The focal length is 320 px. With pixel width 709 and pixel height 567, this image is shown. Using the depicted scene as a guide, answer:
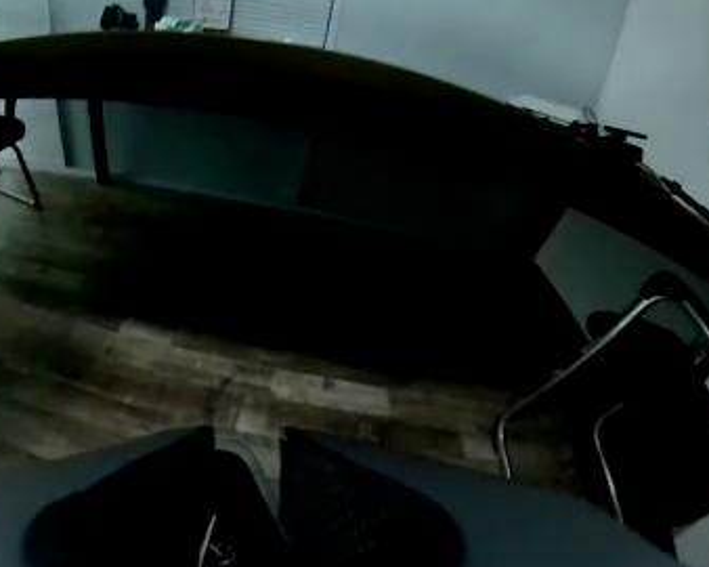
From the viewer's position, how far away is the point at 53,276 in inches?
30.03

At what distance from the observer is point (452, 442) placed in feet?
3.008

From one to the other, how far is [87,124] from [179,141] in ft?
1.774

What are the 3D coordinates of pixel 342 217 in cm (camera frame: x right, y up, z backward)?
(-5.0, 33.5, -162.4)

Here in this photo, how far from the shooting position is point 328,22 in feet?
3.508

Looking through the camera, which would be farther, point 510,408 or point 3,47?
point 510,408

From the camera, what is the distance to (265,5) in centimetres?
97.7

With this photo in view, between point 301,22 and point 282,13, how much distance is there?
0.272ft

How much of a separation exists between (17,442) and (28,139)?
172.9cm

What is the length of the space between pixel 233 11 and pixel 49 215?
3.987 ft

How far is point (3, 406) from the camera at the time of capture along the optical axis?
17.21 inches

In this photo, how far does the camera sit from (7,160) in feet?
3.530

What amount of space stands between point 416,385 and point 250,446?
0.552 meters

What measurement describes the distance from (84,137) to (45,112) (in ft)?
0.959

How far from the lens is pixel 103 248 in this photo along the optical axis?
0.948 m

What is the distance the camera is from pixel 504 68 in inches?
49.42

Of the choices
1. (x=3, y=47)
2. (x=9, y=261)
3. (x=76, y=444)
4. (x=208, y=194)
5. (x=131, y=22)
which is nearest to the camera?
(x=3, y=47)

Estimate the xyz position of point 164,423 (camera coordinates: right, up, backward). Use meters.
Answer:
(-0.430, -0.348, -0.629)

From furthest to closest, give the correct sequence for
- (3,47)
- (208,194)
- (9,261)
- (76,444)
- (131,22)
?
(208,194) > (131,22) > (9,261) > (76,444) > (3,47)

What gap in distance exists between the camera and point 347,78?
0.241 metres

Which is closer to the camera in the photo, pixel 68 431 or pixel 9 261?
pixel 68 431

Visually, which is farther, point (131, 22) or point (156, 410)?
point (131, 22)

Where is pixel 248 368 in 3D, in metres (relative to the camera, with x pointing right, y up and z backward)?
(-0.284, -0.242, -0.836)
